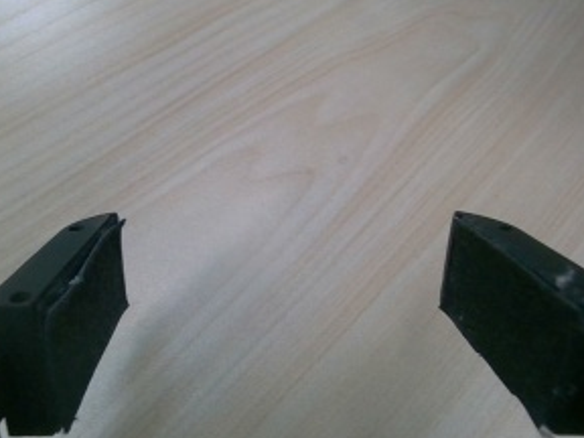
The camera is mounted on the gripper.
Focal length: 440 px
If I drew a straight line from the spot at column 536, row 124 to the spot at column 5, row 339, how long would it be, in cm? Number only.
21
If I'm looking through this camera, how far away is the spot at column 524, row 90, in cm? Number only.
21
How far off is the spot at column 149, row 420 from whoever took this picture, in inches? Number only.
5
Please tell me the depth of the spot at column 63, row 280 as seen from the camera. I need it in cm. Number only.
7
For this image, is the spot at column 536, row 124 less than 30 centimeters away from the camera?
yes
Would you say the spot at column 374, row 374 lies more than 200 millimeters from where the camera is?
no
